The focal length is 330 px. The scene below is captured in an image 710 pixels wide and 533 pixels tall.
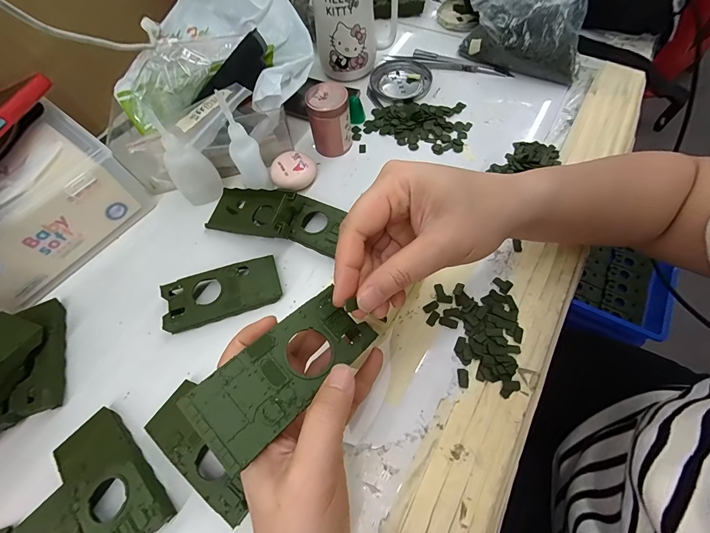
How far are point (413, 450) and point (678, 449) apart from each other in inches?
6.76

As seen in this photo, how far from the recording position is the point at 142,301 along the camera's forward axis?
32.6 centimetres

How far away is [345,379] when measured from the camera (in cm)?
17.8

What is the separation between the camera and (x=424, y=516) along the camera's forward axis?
0.23m

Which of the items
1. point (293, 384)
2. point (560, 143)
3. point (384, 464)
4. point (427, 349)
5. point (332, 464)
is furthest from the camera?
point (560, 143)

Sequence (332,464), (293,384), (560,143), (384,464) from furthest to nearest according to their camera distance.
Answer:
(560,143) → (384,464) → (293,384) → (332,464)

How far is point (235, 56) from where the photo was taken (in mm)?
300

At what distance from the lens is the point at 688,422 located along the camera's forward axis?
22.2cm

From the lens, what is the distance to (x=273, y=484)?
0.524ft

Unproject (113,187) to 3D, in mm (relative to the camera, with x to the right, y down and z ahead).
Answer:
(-242, -79, 332)

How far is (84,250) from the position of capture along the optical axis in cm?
34.2

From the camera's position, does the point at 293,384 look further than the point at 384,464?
No

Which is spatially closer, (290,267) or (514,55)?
(290,267)

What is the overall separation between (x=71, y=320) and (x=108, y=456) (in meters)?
0.14

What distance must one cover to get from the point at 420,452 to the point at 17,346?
333 mm

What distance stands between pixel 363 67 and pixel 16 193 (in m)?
0.39

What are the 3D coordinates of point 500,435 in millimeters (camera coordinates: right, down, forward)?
(111, 128, 251)

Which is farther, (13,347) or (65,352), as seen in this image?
(65,352)

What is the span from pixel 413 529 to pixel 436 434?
0.203ft

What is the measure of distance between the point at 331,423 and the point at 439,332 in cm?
15.5

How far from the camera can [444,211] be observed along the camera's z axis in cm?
18.0

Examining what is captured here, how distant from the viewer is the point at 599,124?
15.06 inches

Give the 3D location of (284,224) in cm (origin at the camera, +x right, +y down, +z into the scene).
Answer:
(-6.6, -4.0, 31.3)
